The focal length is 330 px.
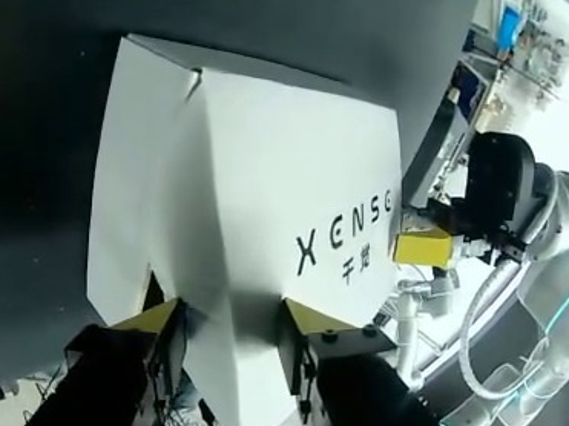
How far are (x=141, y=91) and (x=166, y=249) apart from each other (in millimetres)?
53

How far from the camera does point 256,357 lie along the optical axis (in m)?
0.11

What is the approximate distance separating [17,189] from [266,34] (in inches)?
5.27

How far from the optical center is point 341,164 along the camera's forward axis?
0.15 meters

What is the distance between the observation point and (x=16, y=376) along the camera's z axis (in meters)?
0.13

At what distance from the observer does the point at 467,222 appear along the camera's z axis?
0.851 feet

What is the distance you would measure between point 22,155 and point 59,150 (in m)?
0.01

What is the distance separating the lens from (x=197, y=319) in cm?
10.6

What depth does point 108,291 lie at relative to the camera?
131 mm

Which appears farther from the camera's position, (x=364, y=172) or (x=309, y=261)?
(x=364, y=172)

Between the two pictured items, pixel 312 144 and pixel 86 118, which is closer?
pixel 86 118

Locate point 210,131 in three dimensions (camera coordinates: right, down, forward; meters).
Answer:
(-0.020, -0.022, 0.084)

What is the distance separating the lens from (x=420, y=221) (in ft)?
0.91

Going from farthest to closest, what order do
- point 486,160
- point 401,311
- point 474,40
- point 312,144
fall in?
point 474,40, point 401,311, point 486,160, point 312,144

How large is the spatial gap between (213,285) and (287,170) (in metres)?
0.05

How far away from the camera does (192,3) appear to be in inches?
4.06

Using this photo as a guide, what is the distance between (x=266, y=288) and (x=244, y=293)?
1.1cm

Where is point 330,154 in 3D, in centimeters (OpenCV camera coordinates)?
(2.1, -2.6, 14.1)

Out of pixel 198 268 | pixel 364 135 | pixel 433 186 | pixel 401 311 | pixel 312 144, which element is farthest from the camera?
pixel 433 186

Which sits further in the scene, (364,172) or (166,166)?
(364,172)

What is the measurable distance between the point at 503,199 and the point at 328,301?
0.641ft

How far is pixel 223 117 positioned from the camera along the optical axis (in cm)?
8.7

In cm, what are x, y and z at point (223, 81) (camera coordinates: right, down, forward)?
(-1.7, -3.7, 8.5)
